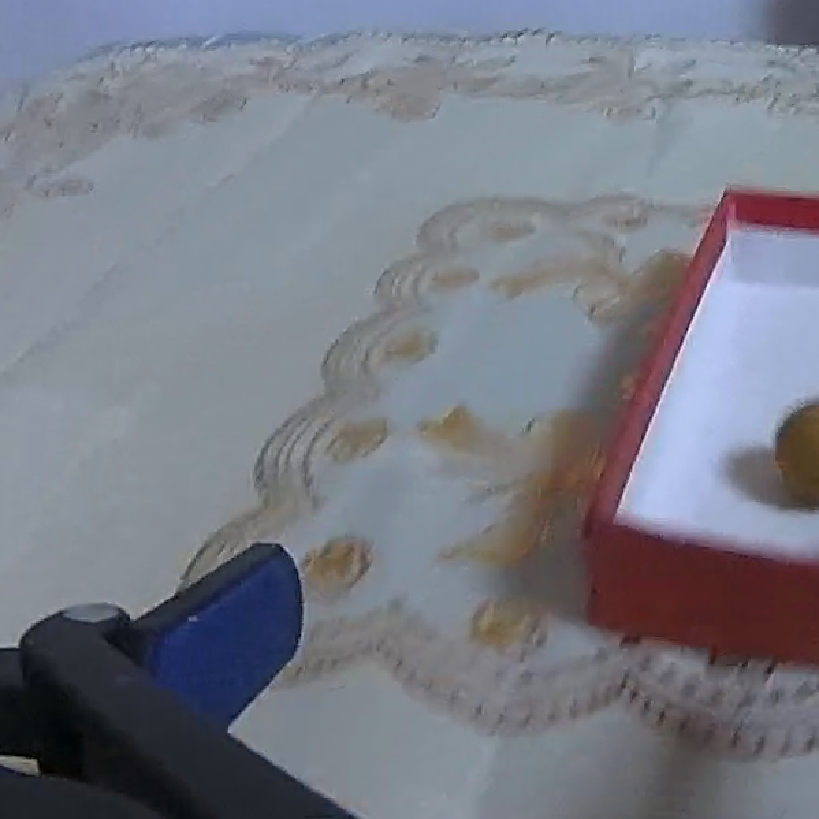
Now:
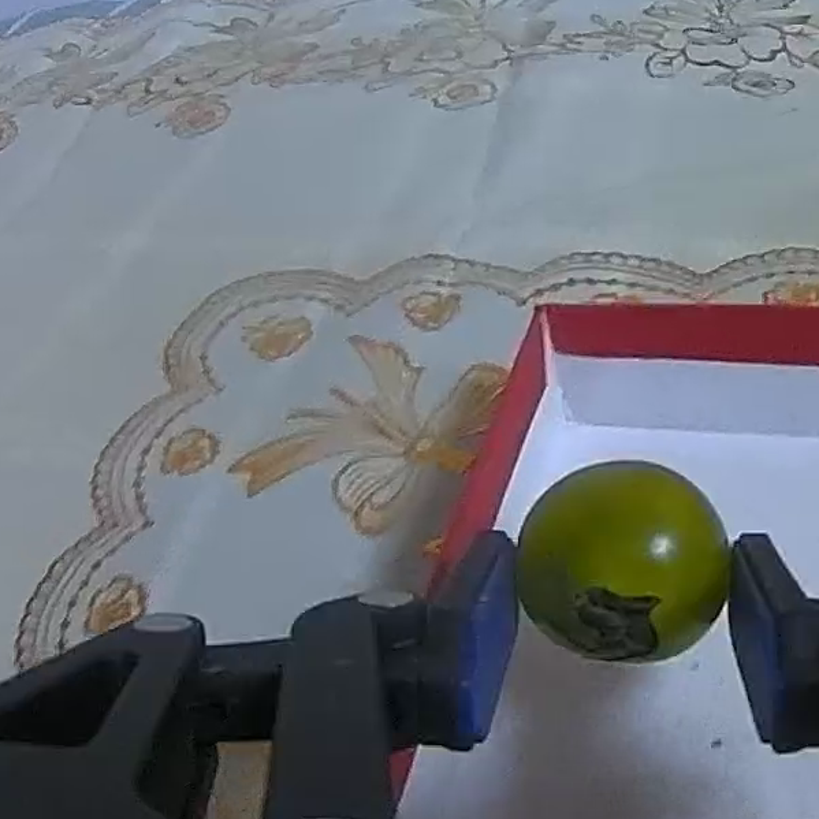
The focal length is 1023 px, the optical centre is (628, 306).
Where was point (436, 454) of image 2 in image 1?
[643, 291]
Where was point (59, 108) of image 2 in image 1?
[283, 92]
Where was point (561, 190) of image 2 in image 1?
[712, 172]
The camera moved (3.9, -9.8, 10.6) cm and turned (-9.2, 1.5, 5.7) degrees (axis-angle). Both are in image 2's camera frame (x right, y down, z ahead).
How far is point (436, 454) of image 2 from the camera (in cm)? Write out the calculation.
Same point in image 1: (643, 291)
Lens distortion: small
Without the rotation = (643, 291) rotated by (9.2, -1.5, -5.7) degrees = (606, 125)
Shift in y = 125 − 454 = -329 px
Pixels from centre = 125 − 306 = -181 px
Depth = (focal length × move down − pixels from centre × move ahead) / shift = (1023 × (-9.8) − (-181) × 10.6) / (-329) = (-10025.4 − (-1918.6)) / (-329) = -8106.8 / (-329) = 24.6 cm
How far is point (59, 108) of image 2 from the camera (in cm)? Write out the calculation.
Same point in image 1: (283, 92)
Lens distortion: too large to triangulate
Estimated depth ≈ 43.7 cm
